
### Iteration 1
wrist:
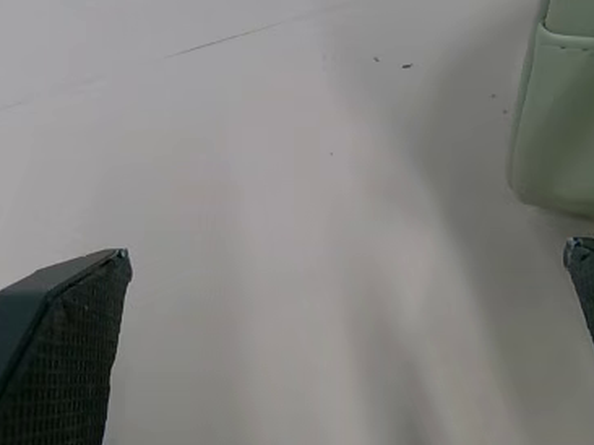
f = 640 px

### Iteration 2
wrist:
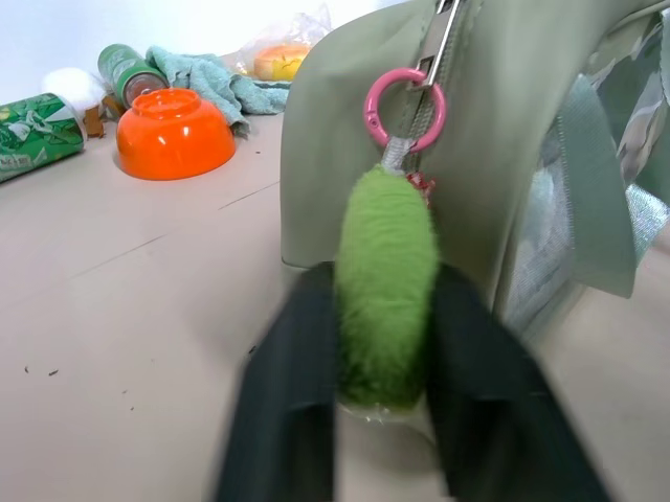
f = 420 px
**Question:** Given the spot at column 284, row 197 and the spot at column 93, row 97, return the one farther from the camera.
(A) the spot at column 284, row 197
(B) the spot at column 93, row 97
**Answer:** (B) the spot at column 93, row 97

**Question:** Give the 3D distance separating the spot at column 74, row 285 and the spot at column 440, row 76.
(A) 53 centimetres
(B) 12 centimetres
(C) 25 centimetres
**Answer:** (C) 25 centimetres

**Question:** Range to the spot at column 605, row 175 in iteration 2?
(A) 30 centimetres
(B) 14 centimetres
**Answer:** (B) 14 centimetres

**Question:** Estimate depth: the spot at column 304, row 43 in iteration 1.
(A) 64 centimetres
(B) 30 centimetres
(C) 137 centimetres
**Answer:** (B) 30 centimetres

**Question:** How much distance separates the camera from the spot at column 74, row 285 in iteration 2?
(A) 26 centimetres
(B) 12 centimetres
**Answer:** (A) 26 centimetres

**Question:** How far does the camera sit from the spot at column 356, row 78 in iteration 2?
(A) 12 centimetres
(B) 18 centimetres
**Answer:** (A) 12 centimetres

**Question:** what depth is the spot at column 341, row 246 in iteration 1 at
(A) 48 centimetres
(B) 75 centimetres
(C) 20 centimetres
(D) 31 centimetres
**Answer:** (C) 20 centimetres

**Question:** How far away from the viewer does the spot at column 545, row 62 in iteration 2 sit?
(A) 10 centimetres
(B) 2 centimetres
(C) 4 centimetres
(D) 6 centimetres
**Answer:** (A) 10 centimetres

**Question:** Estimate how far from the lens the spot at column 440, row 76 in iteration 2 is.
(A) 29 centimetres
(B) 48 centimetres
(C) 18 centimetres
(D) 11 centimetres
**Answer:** (D) 11 centimetres

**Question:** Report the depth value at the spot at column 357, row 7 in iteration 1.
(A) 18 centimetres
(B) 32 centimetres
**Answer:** (B) 32 centimetres

